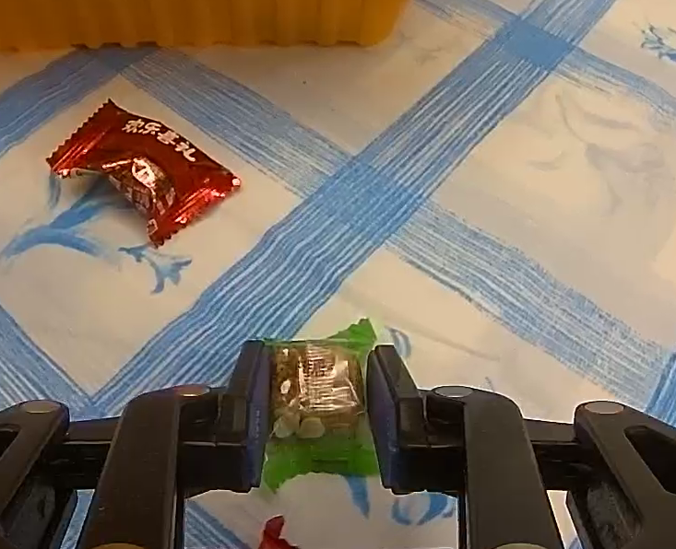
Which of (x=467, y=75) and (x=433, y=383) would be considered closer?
(x=433, y=383)

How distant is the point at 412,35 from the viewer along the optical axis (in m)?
0.257

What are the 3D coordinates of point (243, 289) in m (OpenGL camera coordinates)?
(-0.026, -0.004, -0.190)

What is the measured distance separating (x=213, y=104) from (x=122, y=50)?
0.051 m

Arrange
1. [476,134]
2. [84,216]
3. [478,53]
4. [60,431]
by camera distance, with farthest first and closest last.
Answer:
[478,53]
[476,134]
[84,216]
[60,431]

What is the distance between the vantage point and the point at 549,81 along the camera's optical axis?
0.807 ft

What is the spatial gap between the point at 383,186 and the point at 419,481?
128mm

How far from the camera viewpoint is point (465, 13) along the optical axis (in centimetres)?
26.8

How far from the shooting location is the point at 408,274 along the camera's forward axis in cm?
19.5

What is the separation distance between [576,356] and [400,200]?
7.1 cm

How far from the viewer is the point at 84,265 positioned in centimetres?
19.1

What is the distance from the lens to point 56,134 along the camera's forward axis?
0.721ft

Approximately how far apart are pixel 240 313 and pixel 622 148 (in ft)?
0.472

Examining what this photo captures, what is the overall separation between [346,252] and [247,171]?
43 mm

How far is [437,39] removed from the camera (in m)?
0.257

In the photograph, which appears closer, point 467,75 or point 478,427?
point 478,427

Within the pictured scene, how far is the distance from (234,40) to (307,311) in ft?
0.386

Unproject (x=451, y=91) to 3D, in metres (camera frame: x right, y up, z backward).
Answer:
(0.041, 0.065, -0.239)

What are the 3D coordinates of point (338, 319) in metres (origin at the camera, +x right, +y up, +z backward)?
(0.000, -0.012, -0.185)

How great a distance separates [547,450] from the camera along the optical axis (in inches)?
3.53

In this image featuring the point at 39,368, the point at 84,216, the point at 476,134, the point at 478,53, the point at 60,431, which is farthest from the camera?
the point at 478,53

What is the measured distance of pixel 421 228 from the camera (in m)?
0.204

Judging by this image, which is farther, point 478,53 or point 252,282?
point 478,53
